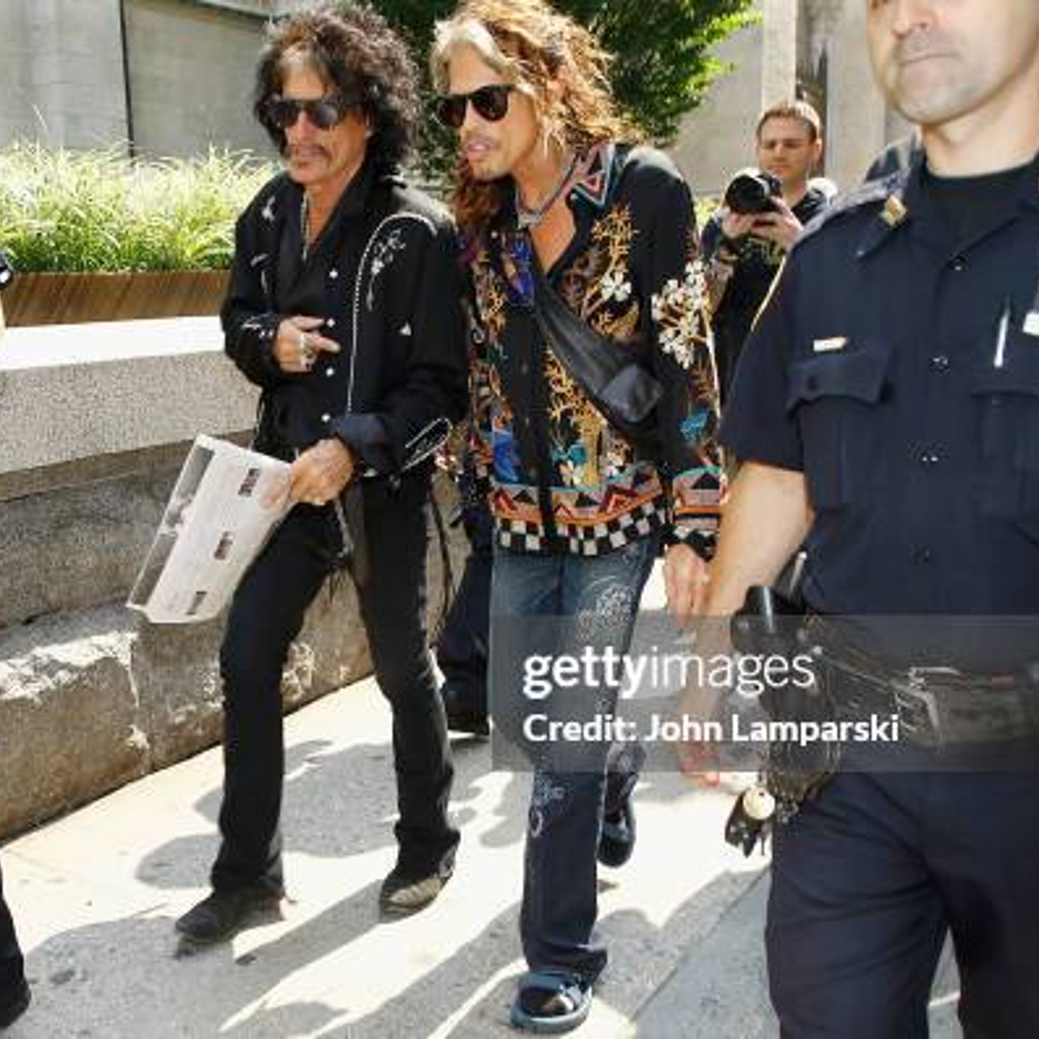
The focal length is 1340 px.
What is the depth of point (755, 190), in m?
4.609
